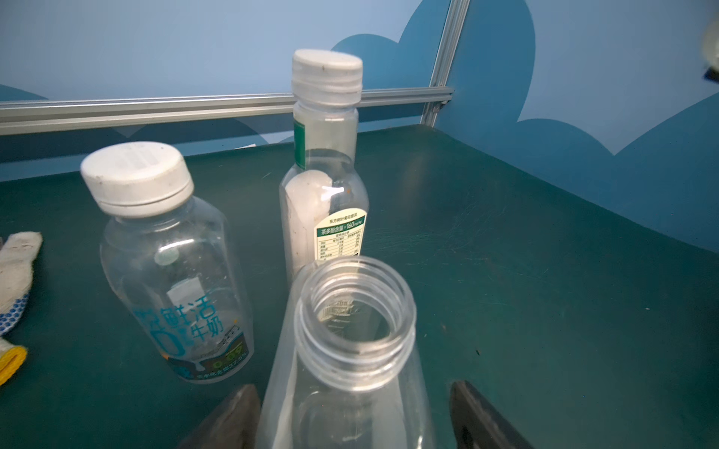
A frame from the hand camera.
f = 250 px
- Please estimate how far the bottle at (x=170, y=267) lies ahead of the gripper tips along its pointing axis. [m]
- About 0.045 m
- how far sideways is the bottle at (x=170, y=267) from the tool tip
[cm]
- 9.1 cm to the left
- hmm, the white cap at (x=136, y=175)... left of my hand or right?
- Left
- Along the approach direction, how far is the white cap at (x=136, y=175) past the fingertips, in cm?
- About 4.6 cm
